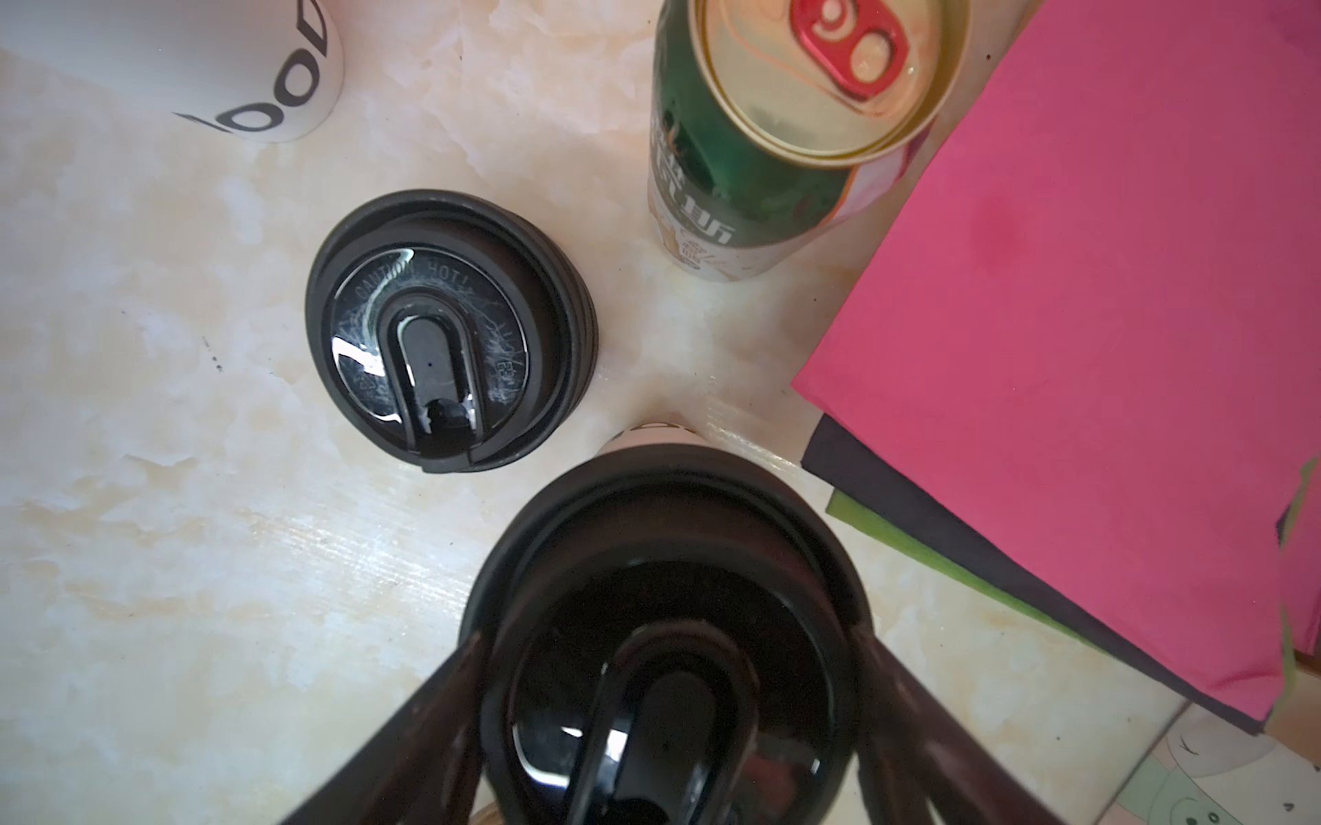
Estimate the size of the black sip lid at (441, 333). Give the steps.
Physical span ~ 8.2 cm
Edge pixels: (359, 429), (533, 226)
Apparent span = sqrt((533 - 359)**2 + (429 - 226)**2) = 267 px
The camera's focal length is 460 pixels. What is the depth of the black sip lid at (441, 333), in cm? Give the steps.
Distance from the camera = focal length * physical span / apparent span = 460 * 8.2 / 267 = 14.1 cm
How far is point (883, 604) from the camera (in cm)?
22.6
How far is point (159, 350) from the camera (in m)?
0.191
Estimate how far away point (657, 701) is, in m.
0.081
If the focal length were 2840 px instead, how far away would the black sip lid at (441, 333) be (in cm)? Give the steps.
Distance from the camera = focal length * physical span / apparent span = 2840 * 8.2 / 267 = 87.2 cm
